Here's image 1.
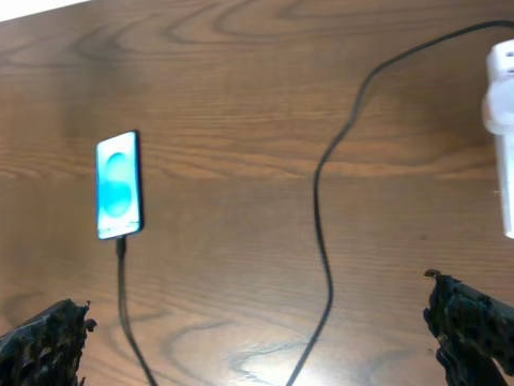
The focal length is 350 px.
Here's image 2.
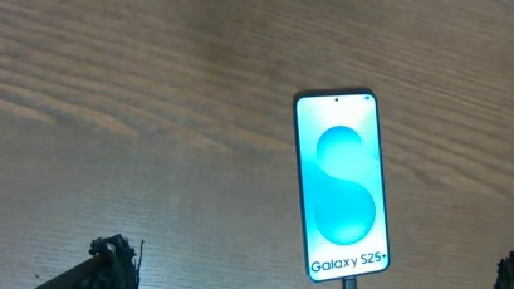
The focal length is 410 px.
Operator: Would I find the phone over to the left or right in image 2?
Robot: Right
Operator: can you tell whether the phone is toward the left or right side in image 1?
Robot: Left
